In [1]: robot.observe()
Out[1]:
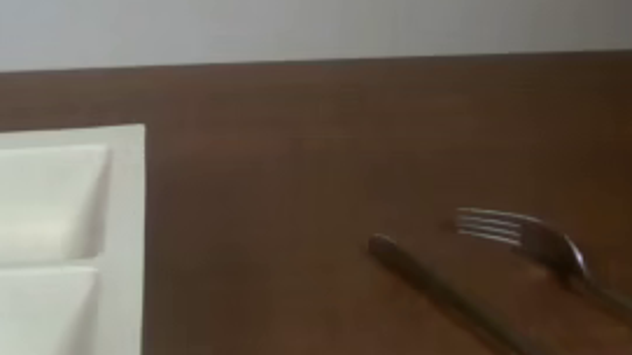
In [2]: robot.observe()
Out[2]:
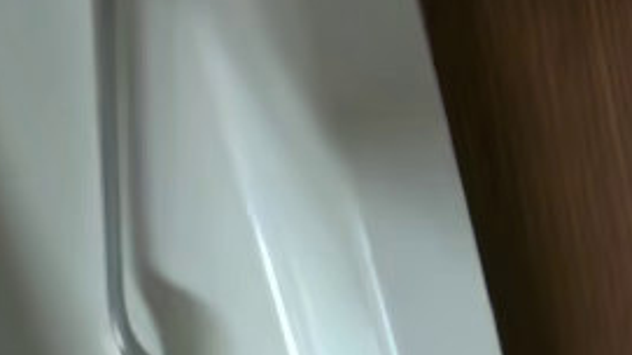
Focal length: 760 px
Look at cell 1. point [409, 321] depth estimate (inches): 14.5
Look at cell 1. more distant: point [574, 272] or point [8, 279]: point [574, 272]
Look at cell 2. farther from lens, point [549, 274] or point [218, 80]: point [549, 274]
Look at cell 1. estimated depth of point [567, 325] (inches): 14.7
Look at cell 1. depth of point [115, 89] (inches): 22.2
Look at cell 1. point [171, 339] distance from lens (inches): 13.6
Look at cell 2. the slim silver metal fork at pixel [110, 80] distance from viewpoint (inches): 6.3
